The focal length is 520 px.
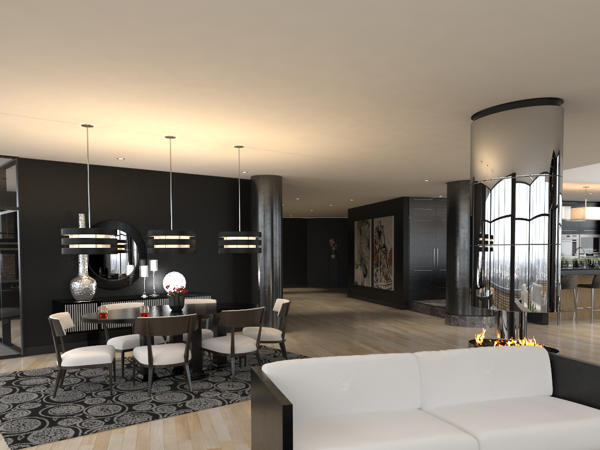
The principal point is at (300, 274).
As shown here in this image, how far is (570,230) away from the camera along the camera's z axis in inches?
539

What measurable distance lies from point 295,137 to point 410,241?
7.15 meters

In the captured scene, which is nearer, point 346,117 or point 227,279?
point 346,117

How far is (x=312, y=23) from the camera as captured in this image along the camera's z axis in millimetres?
2953

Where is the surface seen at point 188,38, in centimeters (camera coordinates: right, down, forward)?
(-68, -144, 315)

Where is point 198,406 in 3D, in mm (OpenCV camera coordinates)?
(-930, 1212, 4757)

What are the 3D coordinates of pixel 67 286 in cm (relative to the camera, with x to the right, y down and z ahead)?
(-337, 18, 749)

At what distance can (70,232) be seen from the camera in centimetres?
509

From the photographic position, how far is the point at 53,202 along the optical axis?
7.34 meters

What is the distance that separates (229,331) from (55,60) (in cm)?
617

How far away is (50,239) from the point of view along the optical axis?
289 inches

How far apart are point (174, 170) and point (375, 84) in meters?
4.99

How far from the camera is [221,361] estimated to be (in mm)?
6279

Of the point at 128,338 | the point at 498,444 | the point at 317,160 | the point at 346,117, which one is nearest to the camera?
the point at 498,444

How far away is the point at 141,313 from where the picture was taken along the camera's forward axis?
17.5ft

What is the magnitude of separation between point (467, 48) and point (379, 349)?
492 centimetres

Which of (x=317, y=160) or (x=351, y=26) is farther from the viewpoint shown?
(x=317, y=160)

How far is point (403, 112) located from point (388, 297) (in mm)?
8783

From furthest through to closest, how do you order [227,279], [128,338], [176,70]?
[227,279] > [128,338] > [176,70]

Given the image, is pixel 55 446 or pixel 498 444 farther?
pixel 55 446

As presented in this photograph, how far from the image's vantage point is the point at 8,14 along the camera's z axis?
283 cm

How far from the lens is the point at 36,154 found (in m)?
6.85

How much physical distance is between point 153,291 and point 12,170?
262 centimetres
